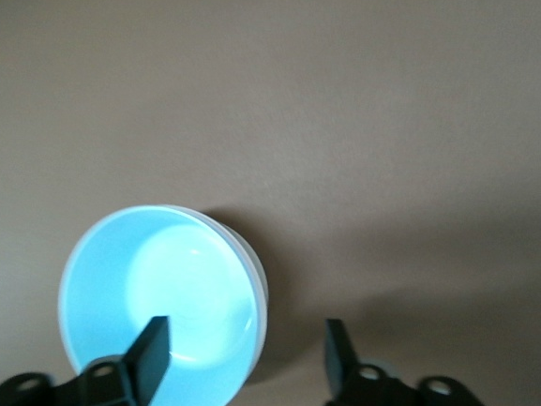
Which lies at a shorter distance from the camera: the spot at pixel x=129, y=18 or the spot at pixel x=397, y=246?
Answer:
The spot at pixel x=397, y=246
Which lies at a shorter distance from the camera: the spot at pixel x=130, y=71 or the spot at pixel x=105, y=316?
Answer:
The spot at pixel x=105, y=316
Which lies at a shorter distance from the camera: the spot at pixel x=1, y=86 or the spot at pixel x=82, y=299?
Answer:
The spot at pixel x=82, y=299
Is the camera more than 6 inches away from the spot at pixel x=206, y=291? Yes or no?
Answer:
Yes
Quick check: how far is the spot at pixel x=130, y=71 from the spot at pixel x=82, y=299? Roughly is fine.
Answer:
About 6 inches
